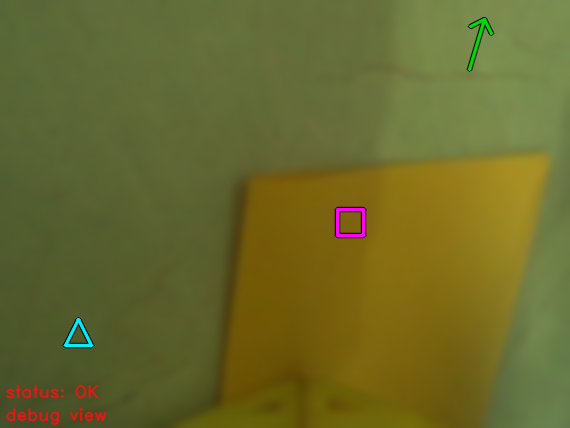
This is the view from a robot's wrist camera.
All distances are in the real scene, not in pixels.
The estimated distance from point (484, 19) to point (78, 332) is 4 inches.
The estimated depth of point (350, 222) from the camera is 4 inches.
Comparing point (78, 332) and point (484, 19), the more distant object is point (484, 19).
